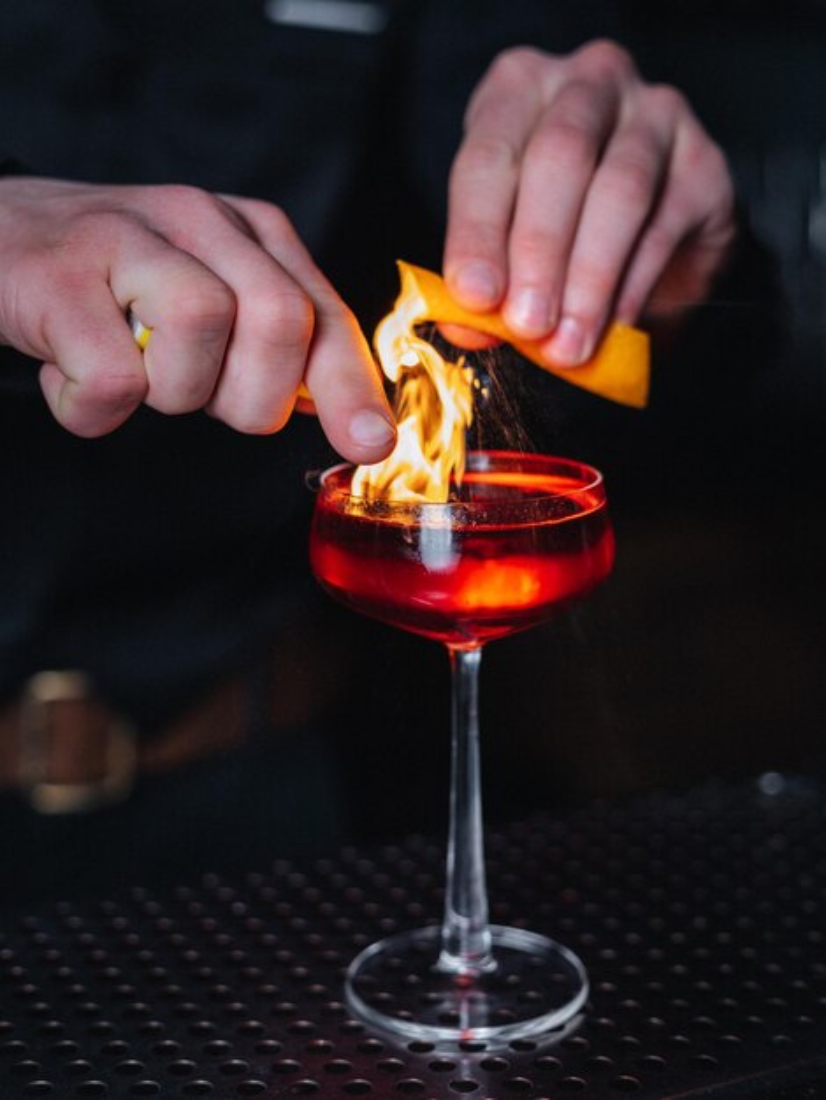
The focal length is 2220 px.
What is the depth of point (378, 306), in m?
0.666
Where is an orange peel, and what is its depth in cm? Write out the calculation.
Position in the image: (593, 375)
Edges: (403, 287), (649, 380)
Apparent size = √((649 − 403)² + (380 − 287)²) = 263 px
True size ≈ 8.6 cm
Depth = focal length × true size / apparent size = 2220 × 8.6 / 263 = 72.6 cm
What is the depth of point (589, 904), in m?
0.730
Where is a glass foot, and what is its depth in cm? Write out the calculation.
Position in the image: (466, 1000)
Edges: (347, 988), (587, 988)
Apparent size = 587 − 347 = 240 px
True size ≈ 7.2 cm
Depth = focal length × true size / apparent size = 2220 × 7.2 / 240 = 66.6 cm
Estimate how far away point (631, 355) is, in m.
0.731
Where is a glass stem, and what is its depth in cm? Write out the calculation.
Position in the image: (466, 830)
Edges: (466, 651), (466, 974)
Apparent size = 974 − 651 = 323 px
True size ≈ 9.9 cm
Depth = focal length × true size / apparent size = 2220 × 9.9 / 323 = 68.0 cm
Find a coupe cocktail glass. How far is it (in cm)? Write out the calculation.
Position in the image: (464, 605)
Edges: (464, 1037), (475, 452)
Apparent size = √((475 − 464)² + (1037 − 452)²) = 585 px
True size ≈ 17.2 cm
Depth = focal length × true size / apparent size = 2220 × 17.2 / 585 = 65.3 cm
